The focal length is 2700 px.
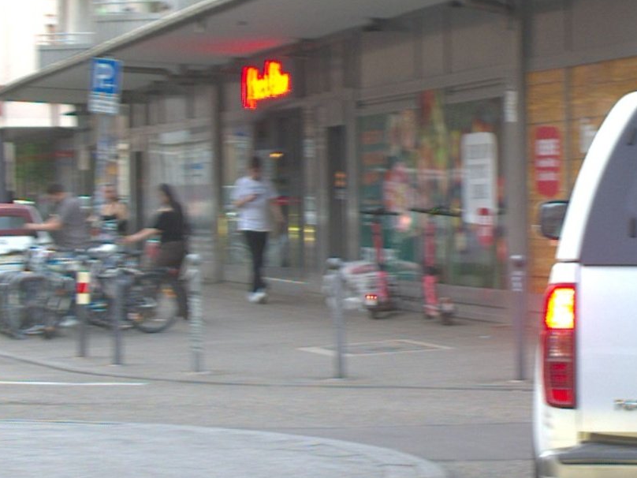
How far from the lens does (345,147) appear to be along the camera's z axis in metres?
35.0

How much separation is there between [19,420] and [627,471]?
344 inches

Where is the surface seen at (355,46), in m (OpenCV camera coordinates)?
(0.47, -2.45, 34.70)

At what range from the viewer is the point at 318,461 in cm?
1352

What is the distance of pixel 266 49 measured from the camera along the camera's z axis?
38.7 metres

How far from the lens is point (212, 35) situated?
119 ft

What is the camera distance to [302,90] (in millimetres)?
37073

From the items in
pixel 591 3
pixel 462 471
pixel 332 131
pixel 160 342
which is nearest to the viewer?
pixel 462 471

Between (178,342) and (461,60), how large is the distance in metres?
5.06

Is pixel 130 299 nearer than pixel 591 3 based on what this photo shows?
No

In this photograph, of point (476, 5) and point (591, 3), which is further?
point (476, 5)

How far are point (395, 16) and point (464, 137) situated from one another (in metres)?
2.75

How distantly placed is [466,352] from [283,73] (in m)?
15.6

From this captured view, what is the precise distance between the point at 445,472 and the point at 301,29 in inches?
862

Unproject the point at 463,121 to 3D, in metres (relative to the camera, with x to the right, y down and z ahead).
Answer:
(1.58, -1.27, 29.52)

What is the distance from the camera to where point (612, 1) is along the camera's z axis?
24.6 m

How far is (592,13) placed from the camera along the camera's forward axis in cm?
2515

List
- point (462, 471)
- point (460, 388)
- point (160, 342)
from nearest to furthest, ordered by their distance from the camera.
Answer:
point (462, 471) < point (460, 388) < point (160, 342)

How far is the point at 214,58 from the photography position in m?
41.6

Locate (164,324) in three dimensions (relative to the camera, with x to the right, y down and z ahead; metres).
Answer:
(-1.67, 0.92, 29.24)

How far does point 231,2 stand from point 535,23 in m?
10.9

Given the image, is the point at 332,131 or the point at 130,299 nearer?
the point at 130,299

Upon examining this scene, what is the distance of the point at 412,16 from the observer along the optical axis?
31476 millimetres
